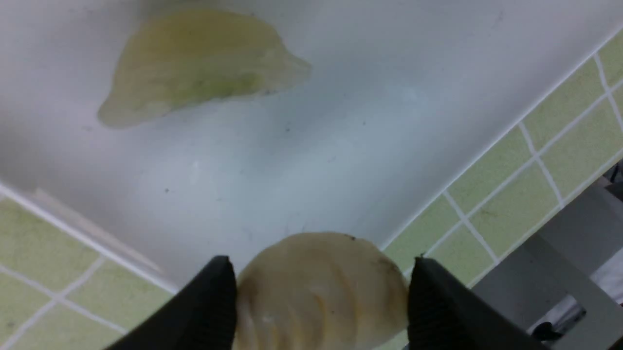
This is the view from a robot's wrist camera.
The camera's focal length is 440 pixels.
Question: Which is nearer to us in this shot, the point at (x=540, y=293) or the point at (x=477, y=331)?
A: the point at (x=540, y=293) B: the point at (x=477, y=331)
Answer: B

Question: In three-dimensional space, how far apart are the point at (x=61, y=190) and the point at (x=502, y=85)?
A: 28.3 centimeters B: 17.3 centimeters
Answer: B

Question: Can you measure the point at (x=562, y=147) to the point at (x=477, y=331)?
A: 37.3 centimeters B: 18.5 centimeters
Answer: B

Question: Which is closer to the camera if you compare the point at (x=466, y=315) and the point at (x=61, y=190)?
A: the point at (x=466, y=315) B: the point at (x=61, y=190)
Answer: A

